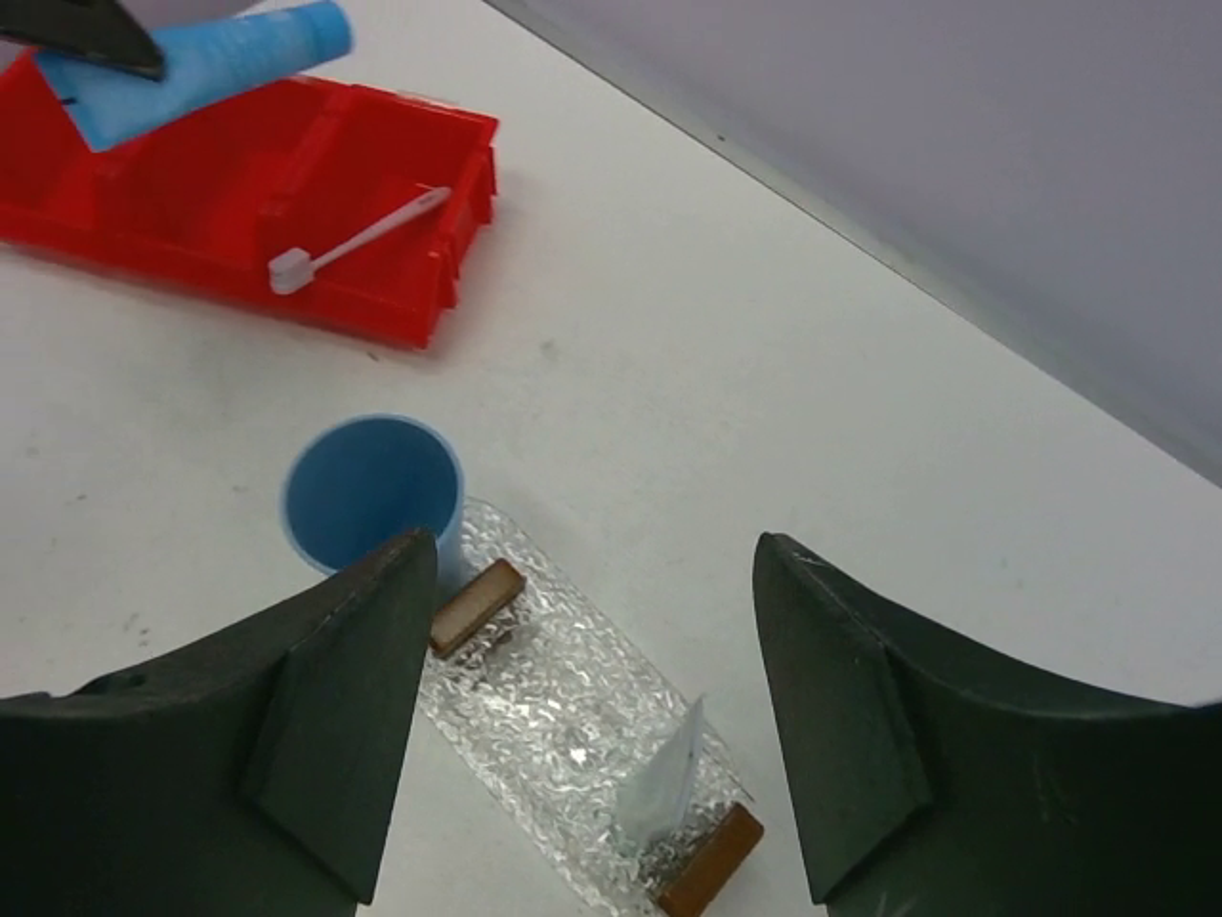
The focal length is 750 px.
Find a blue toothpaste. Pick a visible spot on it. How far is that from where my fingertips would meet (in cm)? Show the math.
Where the fingertips would meet: at (592, 550), depth ≈ 14.9 cm
Blue toothpaste: at (222, 58), depth ≈ 37.1 cm
Forward = object depth − fingertip depth = 37.1 − 14.9 = 22.2 cm
Right of the fingertips ≈ -18.9 cm
Down from the fingertips ≈ -21.7 cm
Total distance = √(forward² + right² + down²) = √(22.2² + (-18.9)² + (-21.7)²) = 36.3 cm
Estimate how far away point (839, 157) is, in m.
0.641
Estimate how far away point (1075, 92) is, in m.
0.481
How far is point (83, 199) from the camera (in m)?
0.582
